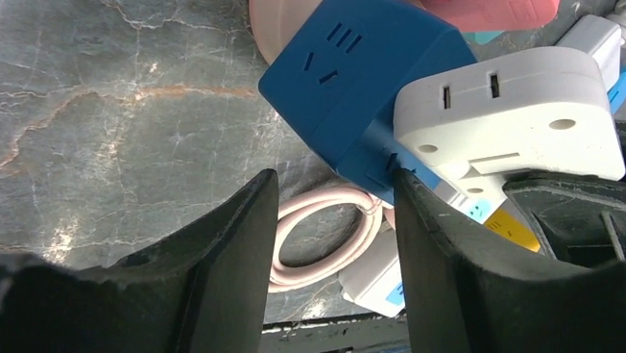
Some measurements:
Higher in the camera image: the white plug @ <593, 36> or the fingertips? the white plug @ <593, 36>
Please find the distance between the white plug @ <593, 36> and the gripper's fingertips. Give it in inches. approx 11.0 inches
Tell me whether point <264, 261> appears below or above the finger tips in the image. below
